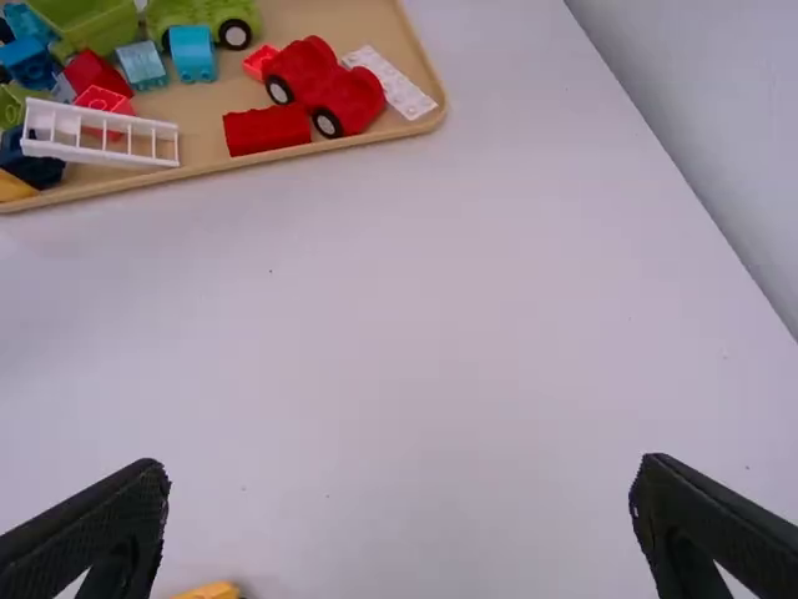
How far are the tips of the gripper jaws from the yellow block at (13,187), in millimetres? Just the number. Answer: 381
In which direction and by how much should the end effector translate sideways to align with the white ladder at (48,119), in millimetres? Just the number. Positive means right. Answer: -248
Up or down in my own frame, to aim at the white ladder? Answer: up
Going 370 millimetres along the direction the fingers point: short of the white ladder still? Return a boolean. Answer: false
